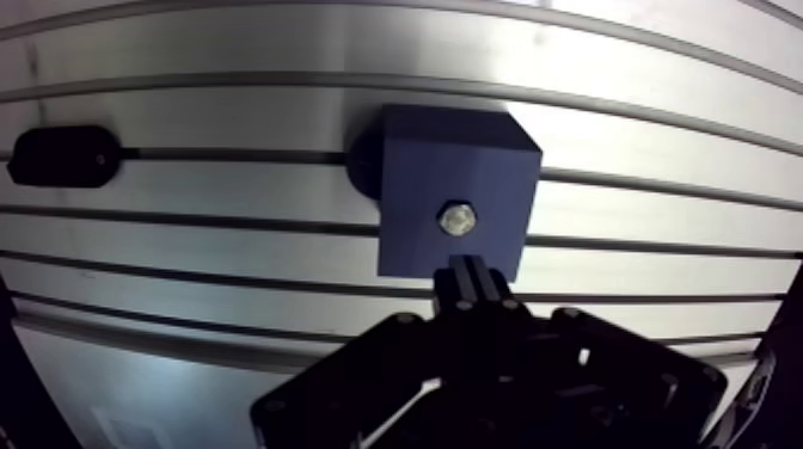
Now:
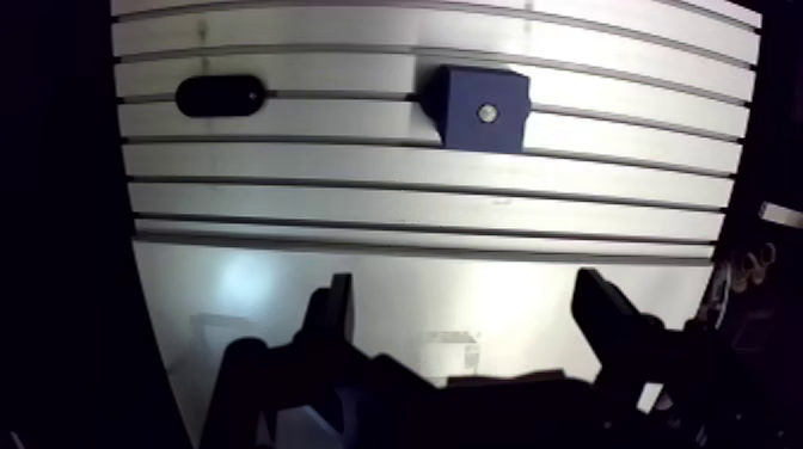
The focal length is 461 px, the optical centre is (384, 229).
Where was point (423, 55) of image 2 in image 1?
[358, 87]
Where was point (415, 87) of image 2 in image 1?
[341, 143]
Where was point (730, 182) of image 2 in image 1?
[796, 262]
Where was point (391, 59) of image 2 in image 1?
[304, 95]
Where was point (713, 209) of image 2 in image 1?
[769, 297]
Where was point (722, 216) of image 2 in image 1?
[778, 303]
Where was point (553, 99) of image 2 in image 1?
[574, 162]
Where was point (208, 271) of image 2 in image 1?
[99, 368]
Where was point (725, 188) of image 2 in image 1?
[790, 270]
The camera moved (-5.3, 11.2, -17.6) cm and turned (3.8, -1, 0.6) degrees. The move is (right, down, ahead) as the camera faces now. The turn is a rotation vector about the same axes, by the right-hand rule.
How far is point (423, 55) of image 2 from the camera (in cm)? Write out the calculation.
Same point in image 1: (358, 87)
Lens distortion: too large to triangulate
Depth ~ 44.7 cm
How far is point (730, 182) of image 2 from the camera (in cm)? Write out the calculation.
Same point in image 1: (796, 262)
Lens distortion: too large to triangulate
Depth ~ 48.4 cm
